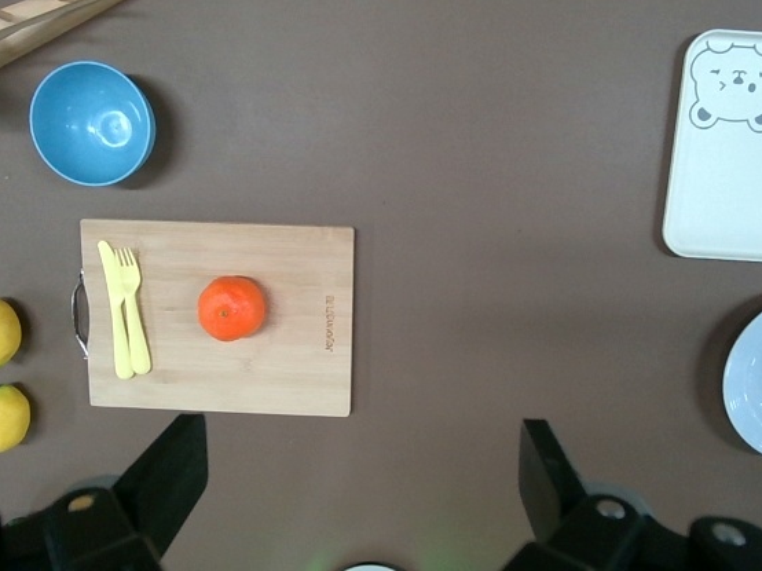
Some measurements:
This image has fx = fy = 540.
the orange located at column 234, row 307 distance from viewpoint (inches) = 23.4
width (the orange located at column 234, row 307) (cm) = 7.7
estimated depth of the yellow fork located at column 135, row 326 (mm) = 647
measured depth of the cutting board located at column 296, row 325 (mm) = 653
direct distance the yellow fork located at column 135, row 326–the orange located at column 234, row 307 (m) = 0.150
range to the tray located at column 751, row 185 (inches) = 24.9
